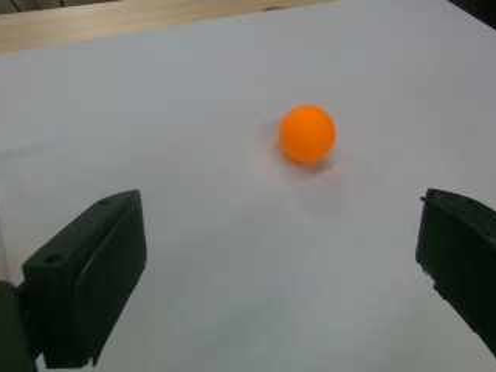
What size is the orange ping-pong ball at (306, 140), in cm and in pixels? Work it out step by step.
Real span ≈ 3.8 cm
Edge pixels: (306, 106), (306, 161)
Apparent span = 161 - 106 = 55 px
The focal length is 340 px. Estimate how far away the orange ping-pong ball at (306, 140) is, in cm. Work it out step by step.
Depth = focal length × real span / apparent span = 340 × 3.8 / 55 = 23.5 cm
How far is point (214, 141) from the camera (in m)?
0.247
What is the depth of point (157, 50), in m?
0.302
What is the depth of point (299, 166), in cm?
24.6
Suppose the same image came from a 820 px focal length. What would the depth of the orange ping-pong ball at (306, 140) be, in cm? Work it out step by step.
Depth = focal length × real span / apparent span = 820 × 3.8 / 55 = 56.7 cm
